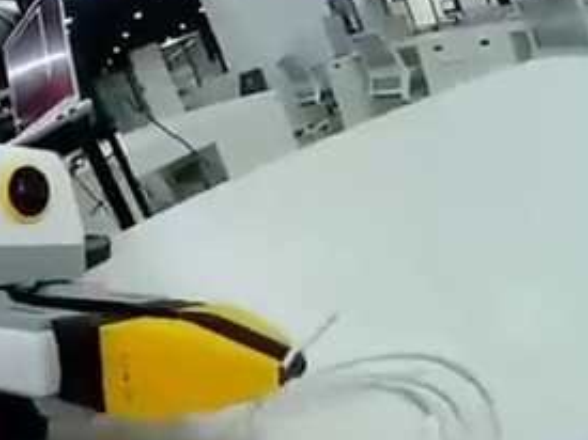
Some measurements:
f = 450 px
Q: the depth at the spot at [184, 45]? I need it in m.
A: Its depth is about 5.174 meters.
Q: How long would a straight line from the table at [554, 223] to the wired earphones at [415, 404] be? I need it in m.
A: Around 0.158 meters, point to point.
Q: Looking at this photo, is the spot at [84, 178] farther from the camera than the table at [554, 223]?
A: Yes.
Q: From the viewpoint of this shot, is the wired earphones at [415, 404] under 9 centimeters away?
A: No.
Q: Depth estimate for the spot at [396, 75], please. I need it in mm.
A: Its depth is about 3172 millimeters.
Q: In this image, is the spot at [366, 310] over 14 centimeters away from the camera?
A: Yes.
